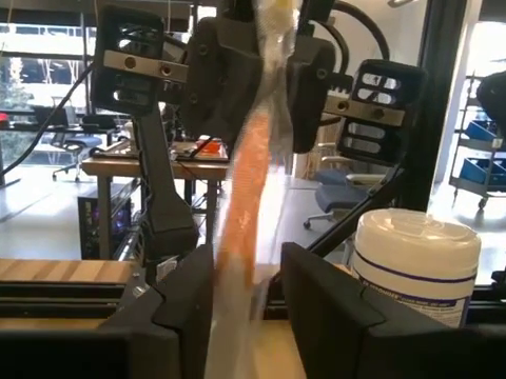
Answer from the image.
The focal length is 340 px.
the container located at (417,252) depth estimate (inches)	11.5
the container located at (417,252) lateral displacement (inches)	right by 6.3
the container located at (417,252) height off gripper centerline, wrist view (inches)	down by 3.6
